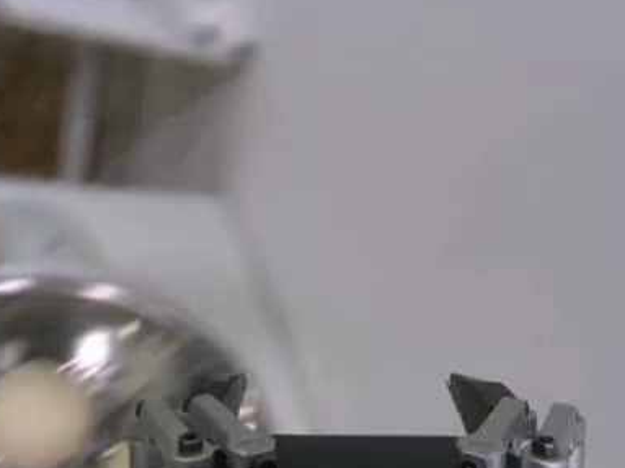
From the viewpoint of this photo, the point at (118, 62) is 54.6 inches away.
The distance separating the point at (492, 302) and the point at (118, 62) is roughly 49.3 inches.
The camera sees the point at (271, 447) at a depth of 5.7 inches.
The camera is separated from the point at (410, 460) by 5.9 inches.
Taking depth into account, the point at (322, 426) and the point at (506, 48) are 18.0 inches apart.
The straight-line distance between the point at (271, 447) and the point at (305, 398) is 21.3 inches.
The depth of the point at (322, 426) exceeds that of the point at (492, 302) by 8.3 inches.
